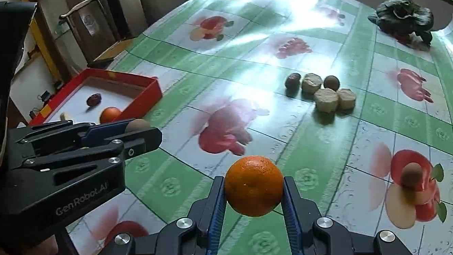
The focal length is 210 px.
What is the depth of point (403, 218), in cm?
13.5
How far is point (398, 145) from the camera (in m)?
0.19
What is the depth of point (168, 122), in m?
0.25
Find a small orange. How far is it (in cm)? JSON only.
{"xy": [254, 186], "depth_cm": 10.3}
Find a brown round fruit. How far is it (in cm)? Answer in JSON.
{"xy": [330, 82], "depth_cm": 24.2}
